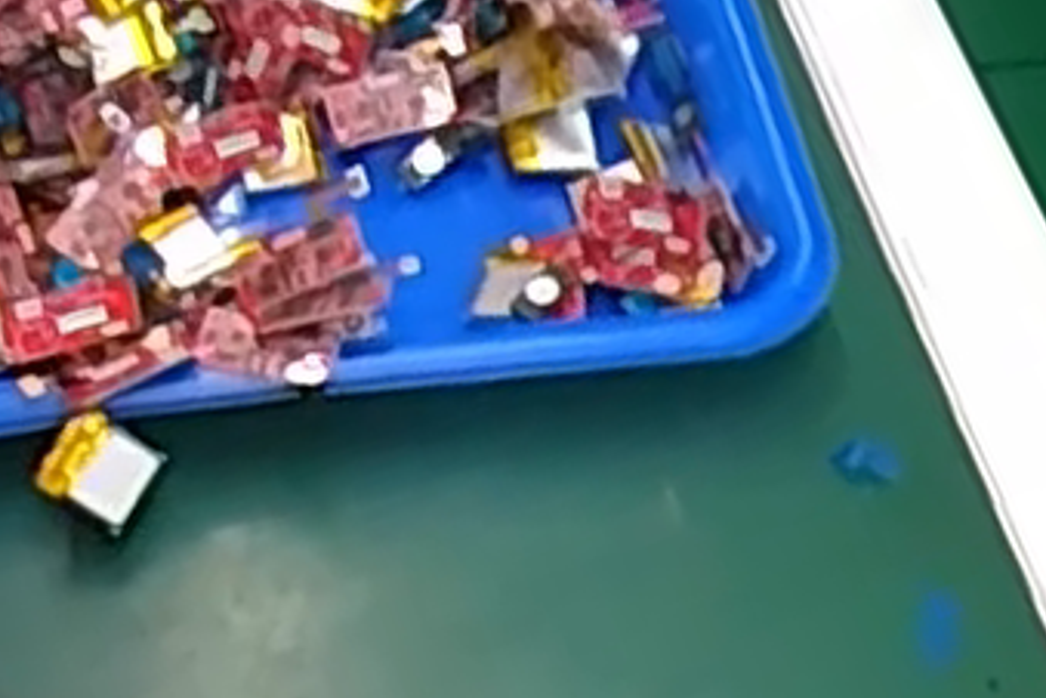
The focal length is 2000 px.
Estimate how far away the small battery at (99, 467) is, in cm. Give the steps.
Edges: (52, 441), (146, 498)
Actual span: about 2.3 cm
Apparent span = sqrt((146 - 52)^2 + (498 - 441)^2) = 110 px
Depth = focal length * actual span / apparent span = 2000 * 2.3 / 110 = 41.8 cm
